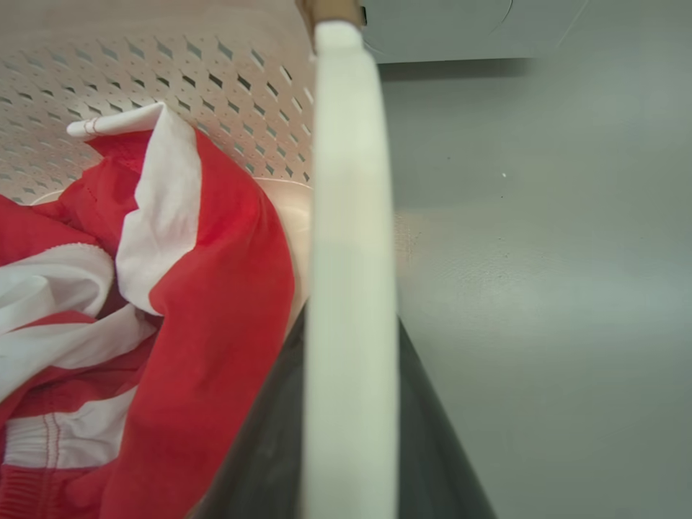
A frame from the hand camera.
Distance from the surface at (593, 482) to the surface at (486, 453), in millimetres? The distance is about 57 millimetres.
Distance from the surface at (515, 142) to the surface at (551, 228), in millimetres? The distance is about 51 millimetres.
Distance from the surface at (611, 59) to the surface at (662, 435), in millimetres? The distance is about 206 millimetres.
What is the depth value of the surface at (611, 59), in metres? Roughly 0.198 metres from the viewpoint.
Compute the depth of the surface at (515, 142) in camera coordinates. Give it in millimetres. I'd say 197 millimetres.
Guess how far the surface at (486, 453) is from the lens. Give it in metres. It's roughly 0.184 metres from the lens.
